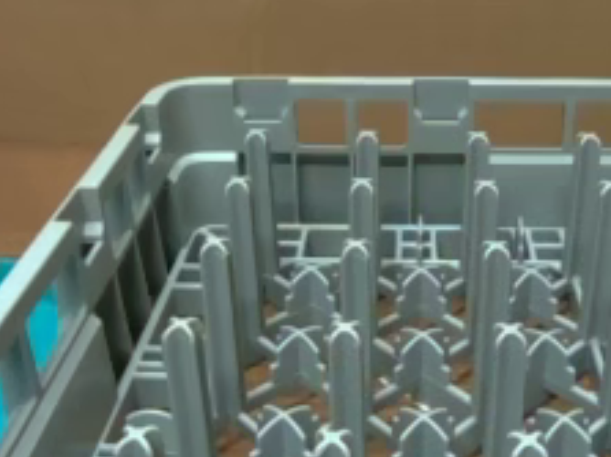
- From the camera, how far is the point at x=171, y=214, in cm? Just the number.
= 47.0
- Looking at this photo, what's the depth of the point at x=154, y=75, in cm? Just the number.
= 63.0
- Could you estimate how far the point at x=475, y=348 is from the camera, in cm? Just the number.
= 39.2
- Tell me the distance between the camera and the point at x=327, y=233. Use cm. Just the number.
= 49.0
